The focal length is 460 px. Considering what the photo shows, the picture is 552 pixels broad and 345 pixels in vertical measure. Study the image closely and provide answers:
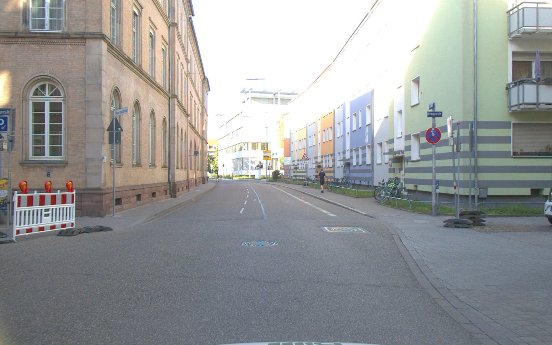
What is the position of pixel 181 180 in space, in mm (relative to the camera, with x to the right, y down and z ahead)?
(-6865, 749, 32144)

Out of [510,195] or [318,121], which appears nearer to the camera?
[510,195]

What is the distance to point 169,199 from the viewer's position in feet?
84.5

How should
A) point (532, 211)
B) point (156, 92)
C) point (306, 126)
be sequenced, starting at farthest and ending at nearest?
point (306, 126) > point (156, 92) > point (532, 211)

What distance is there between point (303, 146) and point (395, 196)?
43.2 meters

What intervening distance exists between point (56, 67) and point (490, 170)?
54.4 feet

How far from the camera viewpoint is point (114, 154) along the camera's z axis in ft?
52.7

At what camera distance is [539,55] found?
1738cm

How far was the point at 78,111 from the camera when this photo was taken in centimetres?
1590

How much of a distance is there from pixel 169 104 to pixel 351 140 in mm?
17162

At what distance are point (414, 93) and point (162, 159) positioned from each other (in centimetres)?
1432

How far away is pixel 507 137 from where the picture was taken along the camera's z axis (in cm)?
1858

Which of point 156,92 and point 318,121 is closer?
point 156,92

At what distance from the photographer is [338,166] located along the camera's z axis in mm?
45253

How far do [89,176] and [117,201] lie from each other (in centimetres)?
253

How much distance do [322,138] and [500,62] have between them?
35451 mm

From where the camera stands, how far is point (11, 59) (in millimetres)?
15750

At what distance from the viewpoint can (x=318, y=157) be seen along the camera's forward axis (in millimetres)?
56272

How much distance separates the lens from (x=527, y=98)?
17534mm

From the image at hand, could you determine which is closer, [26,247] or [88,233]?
[26,247]

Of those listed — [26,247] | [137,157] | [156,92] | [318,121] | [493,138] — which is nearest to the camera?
[26,247]

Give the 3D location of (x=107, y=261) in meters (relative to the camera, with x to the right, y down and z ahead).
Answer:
(-2.99, 1.51, 8.02)

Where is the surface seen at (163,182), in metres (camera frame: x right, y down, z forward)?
(-6.66, 0.67, 26.36)
